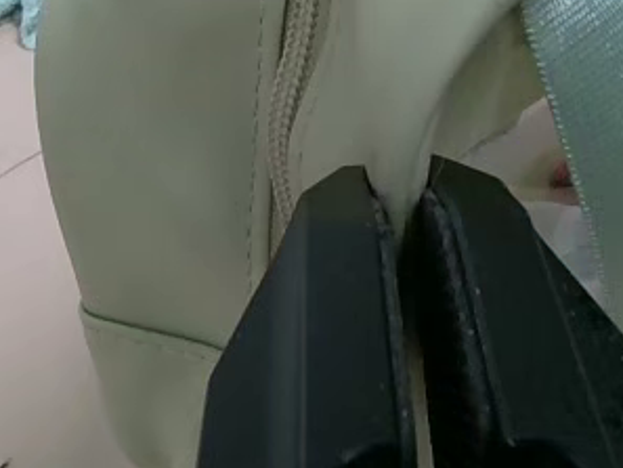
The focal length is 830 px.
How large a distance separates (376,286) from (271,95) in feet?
0.186

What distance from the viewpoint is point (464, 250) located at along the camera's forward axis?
0.075 meters

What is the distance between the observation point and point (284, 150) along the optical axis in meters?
0.125

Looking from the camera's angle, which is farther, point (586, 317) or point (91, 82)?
point (91, 82)

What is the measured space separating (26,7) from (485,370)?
1.317 ft

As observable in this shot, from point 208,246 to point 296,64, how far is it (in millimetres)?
40

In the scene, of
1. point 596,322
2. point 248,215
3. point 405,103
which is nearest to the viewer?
point 596,322

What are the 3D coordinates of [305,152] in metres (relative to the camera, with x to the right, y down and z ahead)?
(-0.001, -0.012, 0.120)

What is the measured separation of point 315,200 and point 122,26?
0.204 feet

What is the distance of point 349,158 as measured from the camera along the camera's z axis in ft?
0.349

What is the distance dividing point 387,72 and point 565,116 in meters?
0.024

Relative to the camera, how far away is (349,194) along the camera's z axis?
3.46 inches

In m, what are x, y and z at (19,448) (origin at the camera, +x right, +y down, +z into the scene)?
(-0.079, 0.058, 0.232)

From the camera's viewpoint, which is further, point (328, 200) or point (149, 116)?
point (149, 116)

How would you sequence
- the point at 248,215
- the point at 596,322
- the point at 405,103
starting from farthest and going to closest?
the point at 248,215 → the point at 405,103 → the point at 596,322

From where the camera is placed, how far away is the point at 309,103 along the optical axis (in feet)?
0.388

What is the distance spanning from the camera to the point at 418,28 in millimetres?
96

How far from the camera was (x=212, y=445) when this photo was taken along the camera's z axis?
6.6cm

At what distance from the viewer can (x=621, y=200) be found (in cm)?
11.0

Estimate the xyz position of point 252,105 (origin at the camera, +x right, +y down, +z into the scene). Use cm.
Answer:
(-0.9, -2.0, 12.6)

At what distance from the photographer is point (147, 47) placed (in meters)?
0.131
